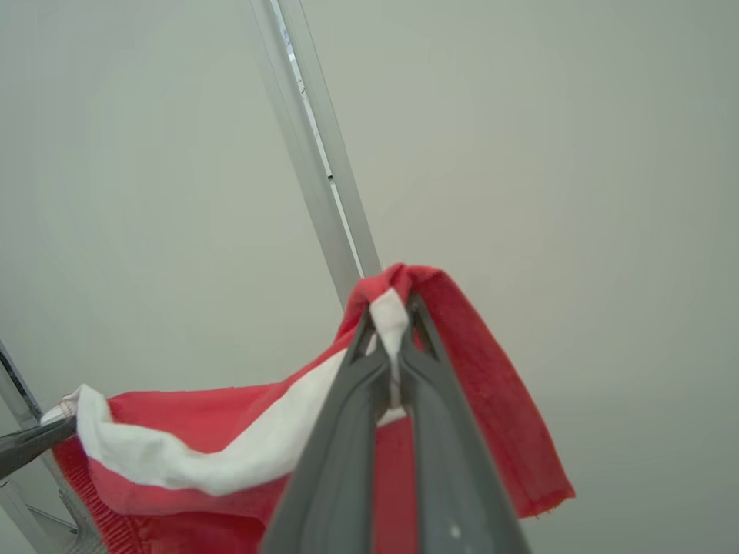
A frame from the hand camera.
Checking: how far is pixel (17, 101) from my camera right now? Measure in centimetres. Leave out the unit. 68.4
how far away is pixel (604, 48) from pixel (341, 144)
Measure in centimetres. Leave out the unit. 30.6
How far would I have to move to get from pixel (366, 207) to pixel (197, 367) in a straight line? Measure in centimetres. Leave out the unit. 47.3
